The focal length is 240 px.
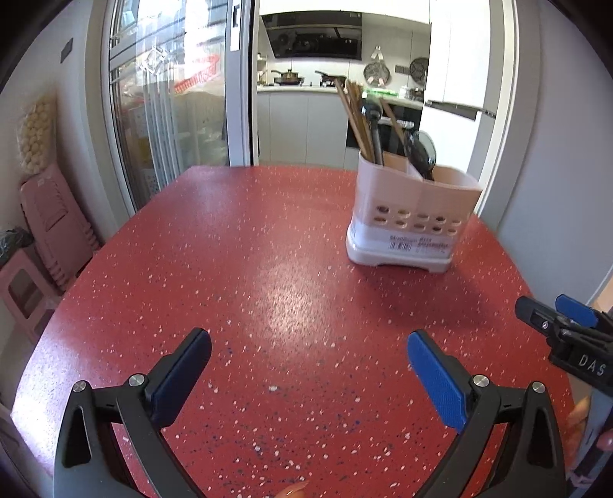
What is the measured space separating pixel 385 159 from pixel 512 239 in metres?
0.50

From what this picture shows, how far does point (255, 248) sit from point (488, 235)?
0.45 metres

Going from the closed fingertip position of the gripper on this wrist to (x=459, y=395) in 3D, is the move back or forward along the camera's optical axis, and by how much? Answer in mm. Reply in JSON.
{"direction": "back", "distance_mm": 75}

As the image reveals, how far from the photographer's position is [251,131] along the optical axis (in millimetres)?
573

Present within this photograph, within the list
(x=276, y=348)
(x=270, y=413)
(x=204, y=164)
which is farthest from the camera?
(x=204, y=164)

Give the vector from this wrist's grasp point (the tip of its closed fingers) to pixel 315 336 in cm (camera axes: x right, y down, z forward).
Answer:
(0.6, 3.8, 9.2)

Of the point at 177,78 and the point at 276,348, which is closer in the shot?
the point at 276,348

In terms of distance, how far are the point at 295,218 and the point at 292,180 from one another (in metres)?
0.17

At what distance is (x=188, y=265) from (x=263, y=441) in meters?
0.23

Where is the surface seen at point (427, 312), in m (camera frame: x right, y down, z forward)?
(0.138, 0.059, 0.247)

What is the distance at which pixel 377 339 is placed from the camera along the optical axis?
0.22 meters

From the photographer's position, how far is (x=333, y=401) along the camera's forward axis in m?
0.17

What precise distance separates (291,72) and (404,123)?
114.2cm

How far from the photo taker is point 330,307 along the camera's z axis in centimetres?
25.0

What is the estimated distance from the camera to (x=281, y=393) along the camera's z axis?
0.579ft

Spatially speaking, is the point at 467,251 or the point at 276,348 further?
the point at 467,251

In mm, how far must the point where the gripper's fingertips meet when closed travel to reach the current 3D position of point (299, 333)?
100

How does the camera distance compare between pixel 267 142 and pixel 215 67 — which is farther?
pixel 267 142

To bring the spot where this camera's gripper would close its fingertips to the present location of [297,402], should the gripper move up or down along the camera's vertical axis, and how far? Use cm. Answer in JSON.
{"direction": "down", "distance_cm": 8.2}

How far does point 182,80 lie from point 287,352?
82.6 cm

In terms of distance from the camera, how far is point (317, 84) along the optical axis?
5.693ft

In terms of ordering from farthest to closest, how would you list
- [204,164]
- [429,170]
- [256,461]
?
1. [204,164]
2. [429,170]
3. [256,461]

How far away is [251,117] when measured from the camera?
1.786 feet

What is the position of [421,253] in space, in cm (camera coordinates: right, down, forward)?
(14.6, -1.0, 28.2)

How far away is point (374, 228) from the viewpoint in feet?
0.89

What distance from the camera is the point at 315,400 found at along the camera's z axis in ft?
0.57

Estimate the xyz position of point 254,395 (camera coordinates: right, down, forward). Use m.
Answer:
(-0.046, 0.113, 0.173)
